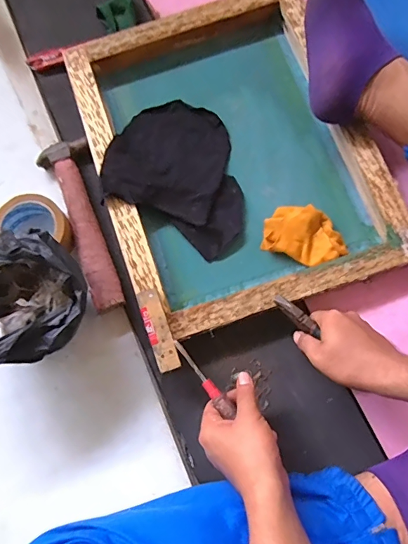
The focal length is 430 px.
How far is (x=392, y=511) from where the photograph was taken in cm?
46.4

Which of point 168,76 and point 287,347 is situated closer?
point 287,347

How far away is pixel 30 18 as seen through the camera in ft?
2.235

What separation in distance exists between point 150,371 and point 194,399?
7.7cm

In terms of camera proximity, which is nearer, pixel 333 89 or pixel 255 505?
pixel 255 505

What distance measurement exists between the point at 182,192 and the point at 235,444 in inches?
13.05

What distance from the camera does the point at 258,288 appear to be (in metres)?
0.559

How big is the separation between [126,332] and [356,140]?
1.340 ft

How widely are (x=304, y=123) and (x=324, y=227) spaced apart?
0.171 metres

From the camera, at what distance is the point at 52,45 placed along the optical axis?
66.6cm

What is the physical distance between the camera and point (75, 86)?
63.2 centimetres

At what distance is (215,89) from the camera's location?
64.2 cm

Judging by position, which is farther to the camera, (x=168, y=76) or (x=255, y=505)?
(x=168, y=76)

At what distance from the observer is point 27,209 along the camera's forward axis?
606 millimetres

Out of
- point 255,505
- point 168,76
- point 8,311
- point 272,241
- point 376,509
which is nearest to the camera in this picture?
point 255,505

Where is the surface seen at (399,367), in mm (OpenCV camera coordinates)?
(199, 97, 440)

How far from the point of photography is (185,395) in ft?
1.766

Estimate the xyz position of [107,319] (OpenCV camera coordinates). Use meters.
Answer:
(-0.130, 0.063, 0.579)

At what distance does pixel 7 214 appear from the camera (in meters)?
0.585

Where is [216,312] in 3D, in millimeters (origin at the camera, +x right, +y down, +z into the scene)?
(16, 52, 552)

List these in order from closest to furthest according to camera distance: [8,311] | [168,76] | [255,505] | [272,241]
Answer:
1. [255,505]
2. [8,311]
3. [272,241]
4. [168,76]

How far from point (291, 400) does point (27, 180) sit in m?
0.487

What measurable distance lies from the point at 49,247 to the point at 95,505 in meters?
0.321
